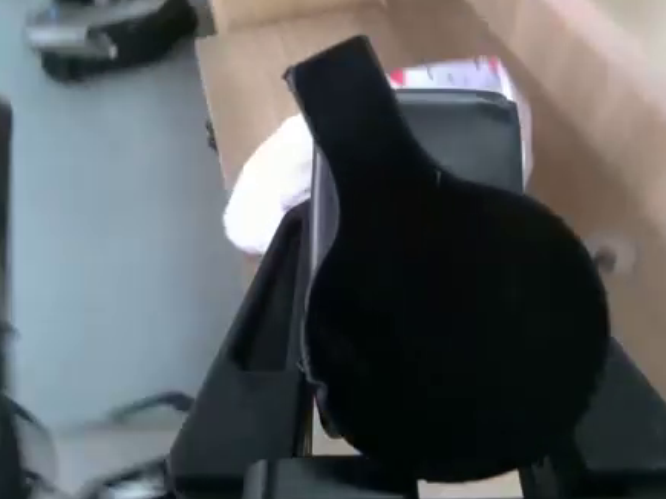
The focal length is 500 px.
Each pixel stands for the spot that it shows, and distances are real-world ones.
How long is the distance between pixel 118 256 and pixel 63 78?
878mm

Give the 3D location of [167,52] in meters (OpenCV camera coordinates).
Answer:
(-0.634, -0.758, 1.936)

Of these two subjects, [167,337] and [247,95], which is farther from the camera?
[167,337]

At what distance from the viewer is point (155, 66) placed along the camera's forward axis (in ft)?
6.411

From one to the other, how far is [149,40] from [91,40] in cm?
19.5

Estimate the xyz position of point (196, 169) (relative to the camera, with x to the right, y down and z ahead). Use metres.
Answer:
(-0.441, -0.262, 1.643)

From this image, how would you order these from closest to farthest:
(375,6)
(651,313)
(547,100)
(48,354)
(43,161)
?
(651,313), (547,100), (375,6), (48,354), (43,161)

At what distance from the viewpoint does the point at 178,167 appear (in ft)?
5.390

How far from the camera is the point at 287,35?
0.820 metres

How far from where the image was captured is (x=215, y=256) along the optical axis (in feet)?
4.705

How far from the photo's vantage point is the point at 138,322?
51.92 inches

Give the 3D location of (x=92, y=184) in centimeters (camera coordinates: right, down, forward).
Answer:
(-75.4, -20.6, 159.9)

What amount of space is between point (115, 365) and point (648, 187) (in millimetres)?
1188

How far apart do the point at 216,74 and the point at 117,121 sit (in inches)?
46.66

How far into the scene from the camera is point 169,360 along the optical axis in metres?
1.253

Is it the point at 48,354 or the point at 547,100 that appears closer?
the point at 547,100

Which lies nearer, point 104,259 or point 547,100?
point 547,100

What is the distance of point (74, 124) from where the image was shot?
175.6 cm

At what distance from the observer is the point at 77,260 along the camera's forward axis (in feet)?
4.690

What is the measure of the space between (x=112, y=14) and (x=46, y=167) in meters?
0.604

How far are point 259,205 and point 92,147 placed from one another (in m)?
1.418

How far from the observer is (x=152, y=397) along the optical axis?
120.1cm

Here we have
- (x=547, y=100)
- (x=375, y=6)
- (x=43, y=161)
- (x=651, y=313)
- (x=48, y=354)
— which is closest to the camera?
(x=651, y=313)
